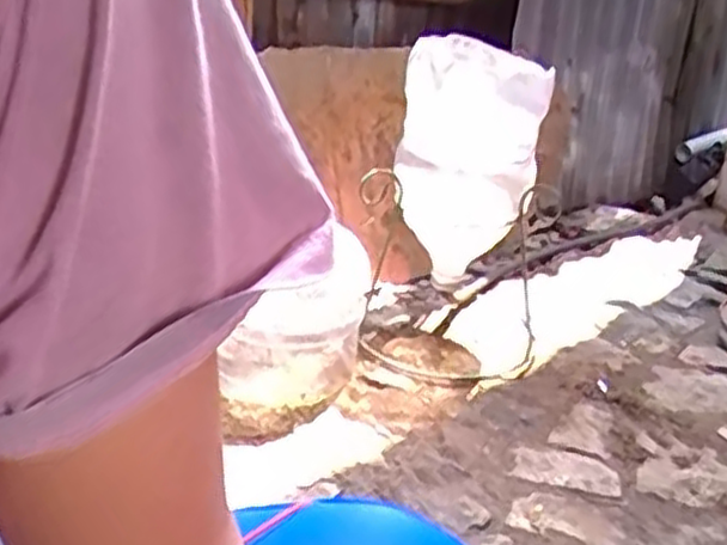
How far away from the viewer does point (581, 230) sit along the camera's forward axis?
216.4 cm

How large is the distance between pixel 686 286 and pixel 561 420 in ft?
2.055

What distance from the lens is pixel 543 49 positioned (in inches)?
72.85

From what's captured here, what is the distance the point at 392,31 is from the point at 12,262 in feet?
5.542

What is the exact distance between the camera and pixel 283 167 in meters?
0.297

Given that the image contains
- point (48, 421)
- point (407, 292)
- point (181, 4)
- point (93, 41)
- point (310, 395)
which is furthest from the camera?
point (407, 292)

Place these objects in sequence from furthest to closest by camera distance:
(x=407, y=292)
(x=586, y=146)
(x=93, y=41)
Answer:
(x=586, y=146) > (x=407, y=292) > (x=93, y=41)

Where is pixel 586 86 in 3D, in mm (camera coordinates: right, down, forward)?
(508, -424, 2018)

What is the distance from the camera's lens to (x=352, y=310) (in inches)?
59.96

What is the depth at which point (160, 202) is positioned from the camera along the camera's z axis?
10.36 inches

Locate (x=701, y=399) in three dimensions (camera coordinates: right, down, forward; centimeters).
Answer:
(59.4, 22.4, 154.8)

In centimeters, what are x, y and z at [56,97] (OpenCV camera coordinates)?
(-7.4, -4.3, 22.1)

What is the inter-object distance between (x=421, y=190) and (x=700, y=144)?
1.110 meters

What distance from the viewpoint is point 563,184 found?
2.200 metres

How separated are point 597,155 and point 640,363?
2.428 ft

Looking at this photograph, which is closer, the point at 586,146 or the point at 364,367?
the point at 364,367

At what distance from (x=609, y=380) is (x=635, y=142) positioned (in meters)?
0.847

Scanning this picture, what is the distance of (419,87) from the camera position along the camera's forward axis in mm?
1371

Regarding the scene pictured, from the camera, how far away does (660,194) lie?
254.7 cm

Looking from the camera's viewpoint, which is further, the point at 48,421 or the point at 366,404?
the point at 366,404

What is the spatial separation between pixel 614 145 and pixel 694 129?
260 mm

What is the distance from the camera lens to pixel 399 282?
191.2 centimetres

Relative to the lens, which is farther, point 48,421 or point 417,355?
point 417,355
